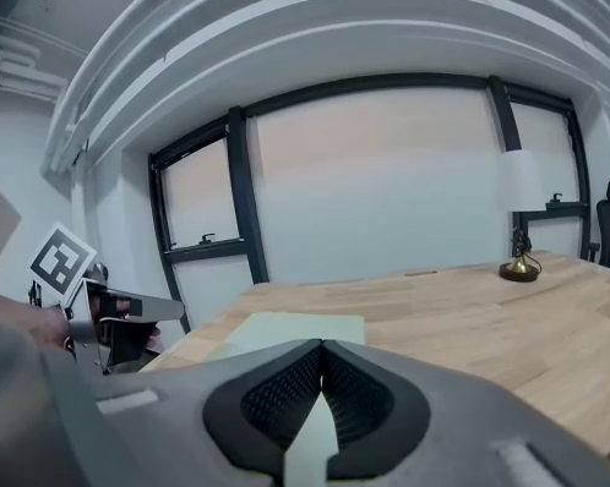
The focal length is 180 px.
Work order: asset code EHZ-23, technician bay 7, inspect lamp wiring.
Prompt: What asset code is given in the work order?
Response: EHZ-23

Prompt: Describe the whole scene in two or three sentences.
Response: A gripper reaches over a wooden table in a room with dark-framed windows covered by pale blinds. A lamp stands on the right of the table and a flat, pale green sheet or mat lies near the gripper. On the left, a hand holds another gripper-like device with a black-and-white square marker.

Prompt: Estimate how far from the lens the point seen at (286, 332) is. Report lengths in cm. Use a full sentence.
Response: In this image, the depth of the point seen at (286, 332) is roughly 30.4 cm.

Prompt: How much further away from here is the surface at (475, 168) than the surface at (304, 310) (cm)? Use a full sentence.
Response: The depth of the surface at (475, 168) minus the depth of the surface at (304, 310) comes out to 26.5 cm.

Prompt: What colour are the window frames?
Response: The window frames are black.

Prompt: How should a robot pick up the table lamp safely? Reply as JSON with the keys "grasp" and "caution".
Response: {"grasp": "hold it by the metal stem or base and keep it upright", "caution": "avoid squeezing the shade and watch for the cord"}

